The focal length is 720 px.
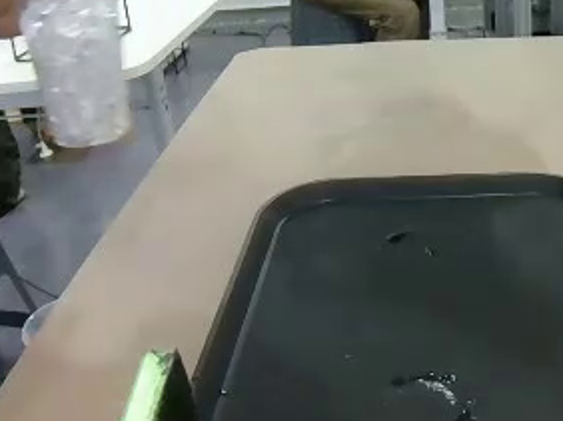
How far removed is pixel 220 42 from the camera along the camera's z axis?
13.469ft

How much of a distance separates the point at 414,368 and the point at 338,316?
67mm

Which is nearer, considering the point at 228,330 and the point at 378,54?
the point at 228,330

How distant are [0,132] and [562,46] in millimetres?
2130

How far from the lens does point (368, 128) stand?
69.0 centimetres

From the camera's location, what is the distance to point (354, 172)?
2.004 ft

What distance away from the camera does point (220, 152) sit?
68.4 centimetres

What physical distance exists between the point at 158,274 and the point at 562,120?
0.40 m

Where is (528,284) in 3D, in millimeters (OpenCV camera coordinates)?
(160, 50, 449)

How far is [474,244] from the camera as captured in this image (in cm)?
49.4

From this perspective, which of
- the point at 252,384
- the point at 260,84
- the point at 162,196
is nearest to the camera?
the point at 252,384

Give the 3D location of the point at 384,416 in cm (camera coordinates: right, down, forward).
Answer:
(5.3, 11.1, 37.3)

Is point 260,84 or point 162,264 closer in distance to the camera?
point 162,264

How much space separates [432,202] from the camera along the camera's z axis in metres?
0.55

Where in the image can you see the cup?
(78, 44)

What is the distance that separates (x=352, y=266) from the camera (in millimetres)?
493

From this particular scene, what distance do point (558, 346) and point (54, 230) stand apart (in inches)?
87.68

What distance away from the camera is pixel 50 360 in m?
0.44
